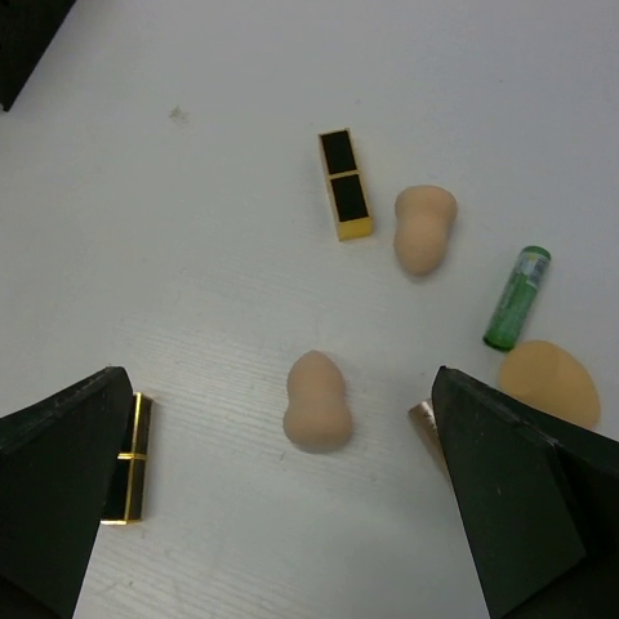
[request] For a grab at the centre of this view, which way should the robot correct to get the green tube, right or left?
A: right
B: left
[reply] A: right
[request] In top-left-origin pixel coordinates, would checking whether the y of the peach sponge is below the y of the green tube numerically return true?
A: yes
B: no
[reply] B: no
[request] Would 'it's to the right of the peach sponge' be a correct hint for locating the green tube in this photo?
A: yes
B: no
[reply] A: yes
